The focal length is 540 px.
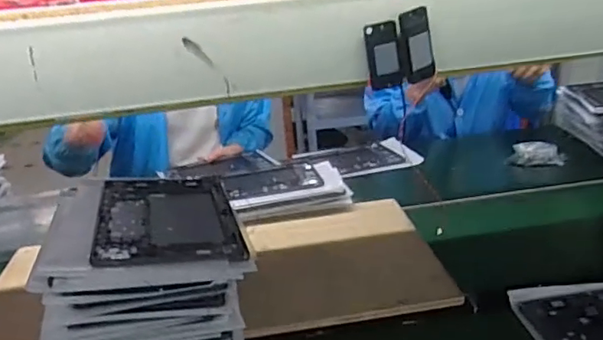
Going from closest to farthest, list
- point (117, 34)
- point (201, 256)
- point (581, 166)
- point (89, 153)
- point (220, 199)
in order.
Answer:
point (117, 34), point (201, 256), point (220, 199), point (581, 166), point (89, 153)

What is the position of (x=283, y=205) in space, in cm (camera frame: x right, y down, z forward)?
(-3.4, 6.6, 101.4)

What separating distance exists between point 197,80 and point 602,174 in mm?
1053

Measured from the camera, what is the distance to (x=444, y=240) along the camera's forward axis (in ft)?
3.132

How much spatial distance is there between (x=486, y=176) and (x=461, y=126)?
0.157m

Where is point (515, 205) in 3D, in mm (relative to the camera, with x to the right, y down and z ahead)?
(420, 70, 1065)

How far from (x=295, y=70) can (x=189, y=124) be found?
1.245 meters

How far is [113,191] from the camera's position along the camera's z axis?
782mm

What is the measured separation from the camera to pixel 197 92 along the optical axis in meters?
0.297

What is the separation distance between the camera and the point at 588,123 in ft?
3.681

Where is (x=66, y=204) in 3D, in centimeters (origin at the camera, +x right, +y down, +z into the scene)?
(-32.2, 4.7, 74.3)

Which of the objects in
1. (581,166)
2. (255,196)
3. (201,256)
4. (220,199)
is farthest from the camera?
(581,166)

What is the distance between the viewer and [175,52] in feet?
0.945

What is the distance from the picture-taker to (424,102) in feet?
4.801

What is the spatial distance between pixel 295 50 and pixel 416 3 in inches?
2.77

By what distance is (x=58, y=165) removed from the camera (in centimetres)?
134.0

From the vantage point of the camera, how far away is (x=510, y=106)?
1.459 metres

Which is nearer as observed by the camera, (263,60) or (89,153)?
(263,60)

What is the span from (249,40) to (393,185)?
0.938 meters

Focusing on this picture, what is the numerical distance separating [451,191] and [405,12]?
1.233m

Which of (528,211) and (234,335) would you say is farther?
(528,211)

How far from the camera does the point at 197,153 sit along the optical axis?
152.7cm

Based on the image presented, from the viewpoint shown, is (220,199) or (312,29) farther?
(220,199)
